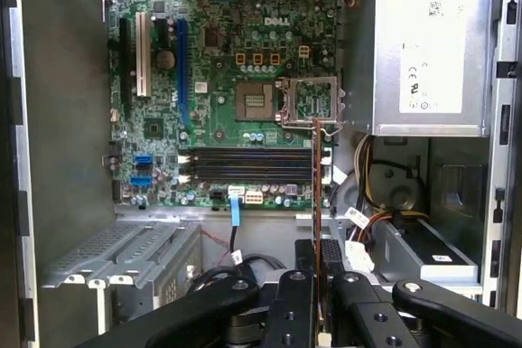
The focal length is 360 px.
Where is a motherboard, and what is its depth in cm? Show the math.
Pixel: (223, 84)
Endpoints: (110, 92), (341, 96)
Apparent span = sqrt((341 - 110)**2 + (96 - 92)**2) = 231 px
Actual span ~ 24.7 cm
Depth = focal length * actual span / apparent span = 360 * 24.7 / 231 = 38.5 cm
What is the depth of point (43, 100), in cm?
28.5
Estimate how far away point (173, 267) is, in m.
0.32
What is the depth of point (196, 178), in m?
0.39
